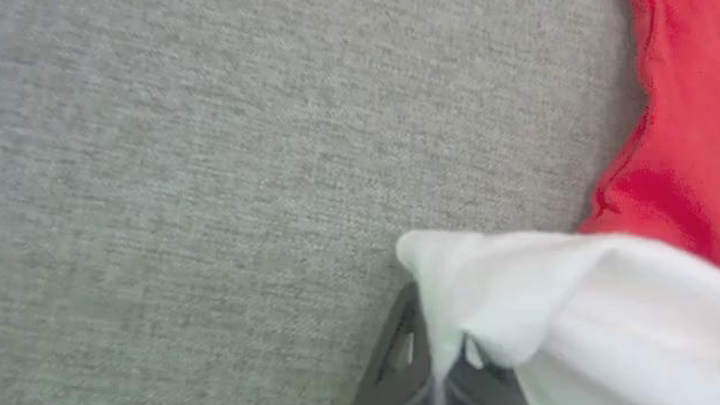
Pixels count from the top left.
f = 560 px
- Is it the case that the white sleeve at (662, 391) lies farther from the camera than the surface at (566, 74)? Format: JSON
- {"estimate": false}
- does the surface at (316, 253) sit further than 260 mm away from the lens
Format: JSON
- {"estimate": false}
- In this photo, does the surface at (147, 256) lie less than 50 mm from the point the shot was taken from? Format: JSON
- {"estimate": false}
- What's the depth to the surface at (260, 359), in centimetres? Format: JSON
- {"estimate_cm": 10.8}
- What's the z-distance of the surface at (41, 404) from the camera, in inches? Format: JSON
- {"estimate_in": 4.0}
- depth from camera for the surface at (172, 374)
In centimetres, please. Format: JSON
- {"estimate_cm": 10.5}
